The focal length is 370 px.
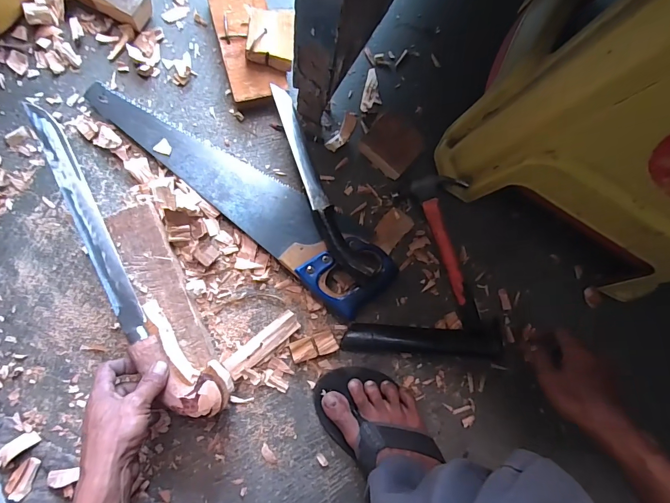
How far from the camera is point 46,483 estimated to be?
0.460 m

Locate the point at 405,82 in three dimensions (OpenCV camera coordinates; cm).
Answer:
(10.3, -25.4, 57.7)

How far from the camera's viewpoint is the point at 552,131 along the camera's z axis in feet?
1.265

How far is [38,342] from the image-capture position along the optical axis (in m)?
0.477

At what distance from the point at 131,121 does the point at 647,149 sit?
23.19 inches

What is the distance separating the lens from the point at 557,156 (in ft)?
1.318

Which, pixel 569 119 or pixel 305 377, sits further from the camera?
pixel 305 377

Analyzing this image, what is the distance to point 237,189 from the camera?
51.7 centimetres

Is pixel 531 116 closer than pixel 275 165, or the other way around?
pixel 531 116

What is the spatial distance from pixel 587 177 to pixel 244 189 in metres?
0.403

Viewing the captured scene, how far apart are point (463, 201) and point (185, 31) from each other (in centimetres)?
47.1

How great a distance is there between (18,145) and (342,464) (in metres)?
0.633

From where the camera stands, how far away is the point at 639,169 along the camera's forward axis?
0.370m

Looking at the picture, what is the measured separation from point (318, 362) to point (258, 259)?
170 millimetres

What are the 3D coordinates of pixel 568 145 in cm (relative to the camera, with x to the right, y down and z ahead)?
(22.8, -10.3, 38.6)

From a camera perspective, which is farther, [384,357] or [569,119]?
[384,357]

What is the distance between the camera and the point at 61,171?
1.443 ft

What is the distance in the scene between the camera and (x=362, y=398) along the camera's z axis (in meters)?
0.499

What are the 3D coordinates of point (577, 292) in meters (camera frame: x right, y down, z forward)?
(0.353, 0.061, 0.569)

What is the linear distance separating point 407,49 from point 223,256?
1.351 ft

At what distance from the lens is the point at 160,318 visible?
459mm
